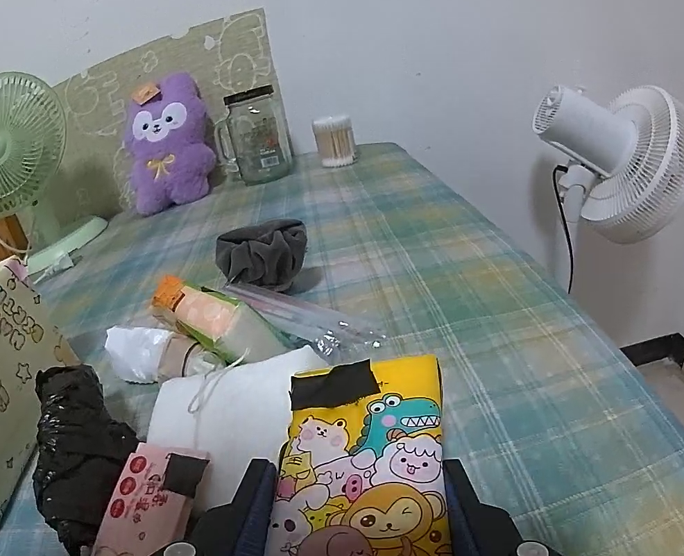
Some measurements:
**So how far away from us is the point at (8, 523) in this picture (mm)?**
~150 mm

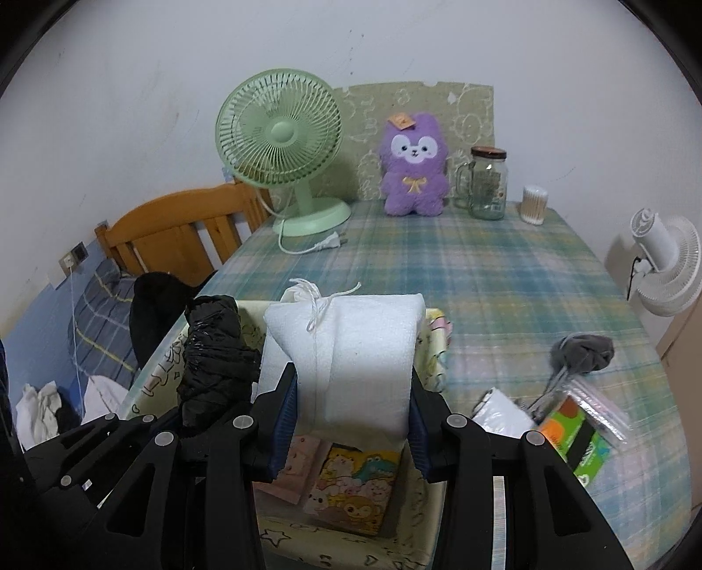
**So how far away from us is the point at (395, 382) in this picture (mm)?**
~91 mm

